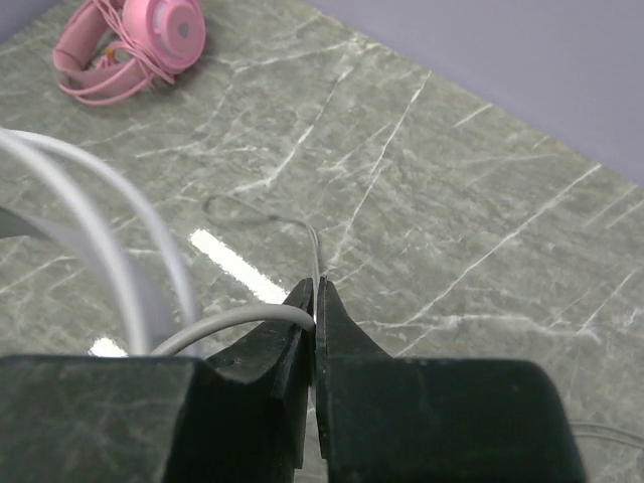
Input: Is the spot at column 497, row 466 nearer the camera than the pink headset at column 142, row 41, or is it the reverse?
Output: The spot at column 497, row 466.
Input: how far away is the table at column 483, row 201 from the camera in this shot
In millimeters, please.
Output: About 463 mm.
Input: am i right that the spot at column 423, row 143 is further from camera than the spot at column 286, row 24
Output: No.
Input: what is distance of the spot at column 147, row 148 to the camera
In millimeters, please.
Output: About 505 mm.
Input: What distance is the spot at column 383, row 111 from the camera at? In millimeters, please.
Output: About 514 mm.
